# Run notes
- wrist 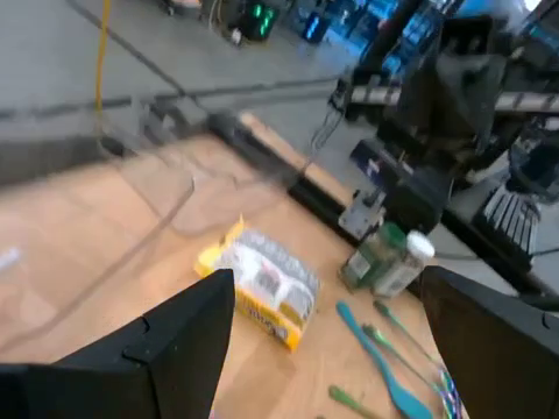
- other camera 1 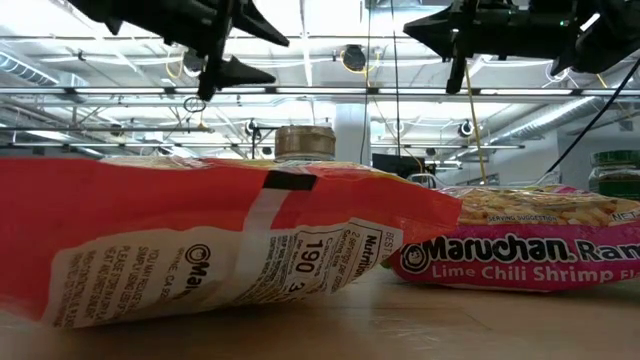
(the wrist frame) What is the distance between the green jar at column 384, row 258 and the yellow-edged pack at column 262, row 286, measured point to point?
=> Approximately 7.3 inches
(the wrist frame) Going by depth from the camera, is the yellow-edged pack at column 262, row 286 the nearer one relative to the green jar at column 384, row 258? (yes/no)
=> Yes
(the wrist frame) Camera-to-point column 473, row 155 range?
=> Approximately 15.1 inches
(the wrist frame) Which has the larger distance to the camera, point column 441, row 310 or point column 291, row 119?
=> Point column 291, row 119
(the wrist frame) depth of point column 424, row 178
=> Approximately 23.3 inches
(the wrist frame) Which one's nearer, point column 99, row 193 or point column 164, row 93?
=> Point column 99, row 193
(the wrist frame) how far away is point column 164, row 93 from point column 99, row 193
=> Approximately 93.1 inches
